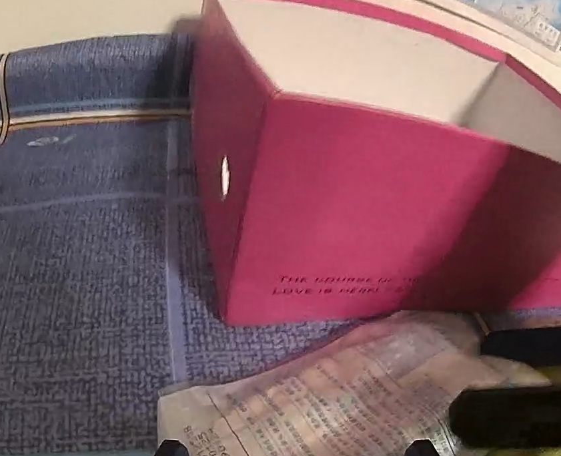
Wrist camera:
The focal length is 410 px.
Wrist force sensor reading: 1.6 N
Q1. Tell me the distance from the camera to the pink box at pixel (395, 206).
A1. 14.2 cm

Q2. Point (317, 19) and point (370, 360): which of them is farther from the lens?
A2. point (317, 19)

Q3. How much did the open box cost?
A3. I can't tell what the box cost from a photo.

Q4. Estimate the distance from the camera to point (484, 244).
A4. 16.7 cm

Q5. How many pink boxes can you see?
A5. There is one pink box.

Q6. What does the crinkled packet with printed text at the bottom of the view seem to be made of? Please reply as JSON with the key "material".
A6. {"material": "plastic"}

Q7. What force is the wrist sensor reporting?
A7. 1.6 N

